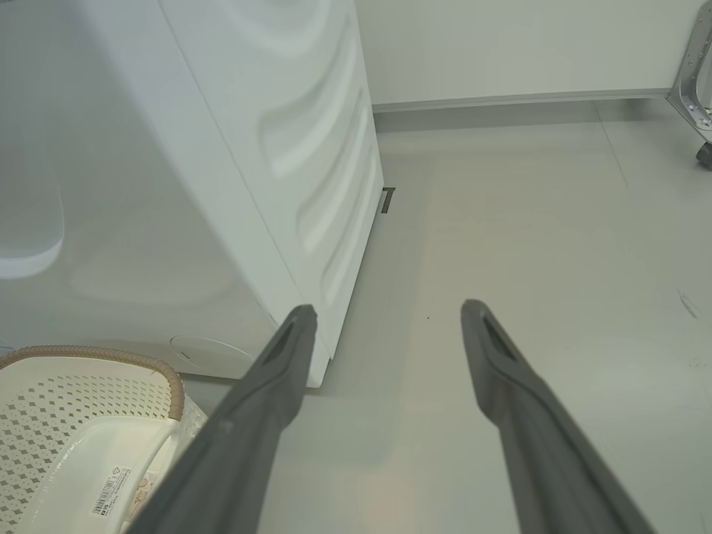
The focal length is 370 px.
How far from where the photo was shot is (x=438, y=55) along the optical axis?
68.9 centimetres

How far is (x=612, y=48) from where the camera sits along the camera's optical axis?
621 mm

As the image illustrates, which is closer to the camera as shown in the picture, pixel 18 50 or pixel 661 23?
pixel 18 50

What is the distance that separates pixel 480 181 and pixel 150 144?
1.997ft

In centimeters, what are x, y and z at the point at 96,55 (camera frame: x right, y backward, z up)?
(-12.6, -18.3, 10.3)

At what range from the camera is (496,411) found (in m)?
0.08

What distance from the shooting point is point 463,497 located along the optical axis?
0.37 meters

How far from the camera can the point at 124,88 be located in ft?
0.64

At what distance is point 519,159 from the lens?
716mm

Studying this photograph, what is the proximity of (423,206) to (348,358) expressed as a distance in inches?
12.98

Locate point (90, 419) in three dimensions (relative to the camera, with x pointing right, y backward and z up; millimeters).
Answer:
(-361, -518, -208)

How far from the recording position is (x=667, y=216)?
0.55 meters

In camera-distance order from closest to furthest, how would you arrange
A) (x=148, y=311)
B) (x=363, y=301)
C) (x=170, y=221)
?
(x=170, y=221), (x=148, y=311), (x=363, y=301)

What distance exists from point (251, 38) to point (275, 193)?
122mm

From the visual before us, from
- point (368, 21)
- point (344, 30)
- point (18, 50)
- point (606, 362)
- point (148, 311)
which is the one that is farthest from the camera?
point (368, 21)

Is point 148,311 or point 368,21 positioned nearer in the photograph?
point 148,311

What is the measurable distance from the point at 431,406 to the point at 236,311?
254mm

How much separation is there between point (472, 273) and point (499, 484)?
0.956 feet

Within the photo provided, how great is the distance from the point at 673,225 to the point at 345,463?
2.011 ft

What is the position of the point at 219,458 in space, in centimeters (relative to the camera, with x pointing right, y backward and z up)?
(-2.4, -6.5, -3.3)

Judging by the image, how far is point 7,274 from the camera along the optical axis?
39.7 cm

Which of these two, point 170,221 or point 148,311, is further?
point 148,311

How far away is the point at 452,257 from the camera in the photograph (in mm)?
585
